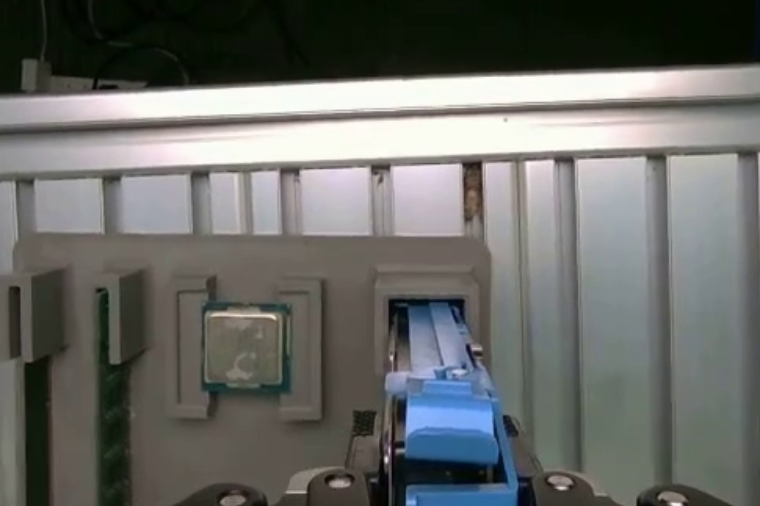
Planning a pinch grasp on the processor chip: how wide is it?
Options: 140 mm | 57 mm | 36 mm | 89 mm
36 mm
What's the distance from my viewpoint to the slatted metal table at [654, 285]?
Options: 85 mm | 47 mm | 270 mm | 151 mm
270 mm
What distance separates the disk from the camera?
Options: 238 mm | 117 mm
117 mm
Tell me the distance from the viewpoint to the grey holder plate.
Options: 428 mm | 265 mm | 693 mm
265 mm
